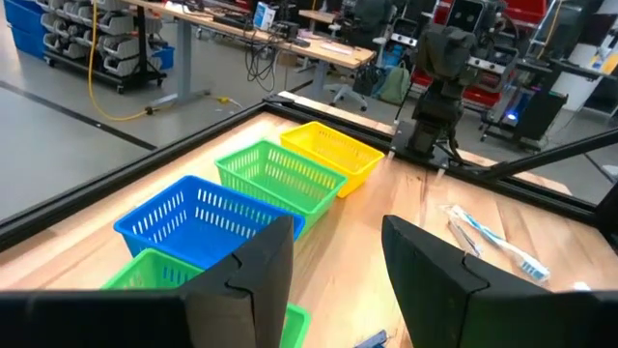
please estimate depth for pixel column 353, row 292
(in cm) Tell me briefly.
Roughly 34.6 centimeters from the viewpoint.

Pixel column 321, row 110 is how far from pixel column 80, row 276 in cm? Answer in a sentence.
I'd say 58.4 centimeters.

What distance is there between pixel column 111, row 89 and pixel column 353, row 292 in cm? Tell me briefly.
Straight line: 300.4 centimeters.

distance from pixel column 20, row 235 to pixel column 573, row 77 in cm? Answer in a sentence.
The distance is about 457.2 centimeters.

